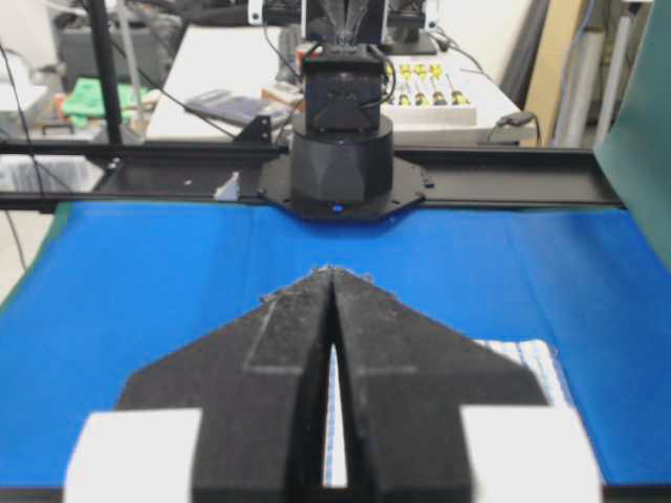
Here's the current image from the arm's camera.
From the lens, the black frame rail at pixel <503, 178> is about 89.9 cm away.
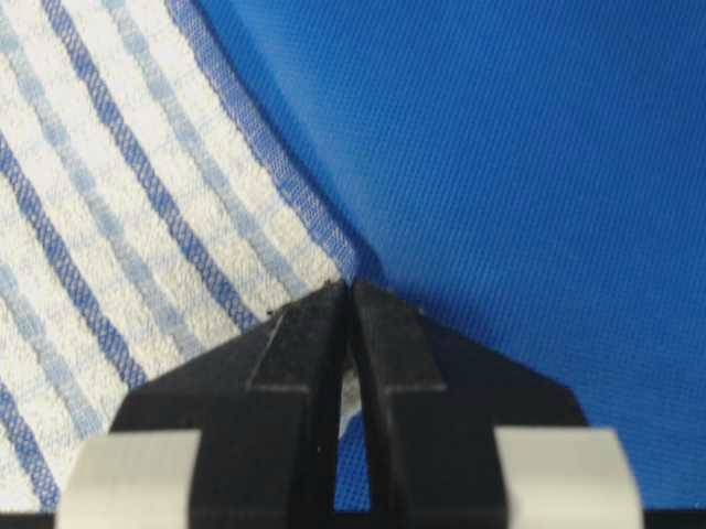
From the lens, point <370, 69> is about 15.5 cm away.
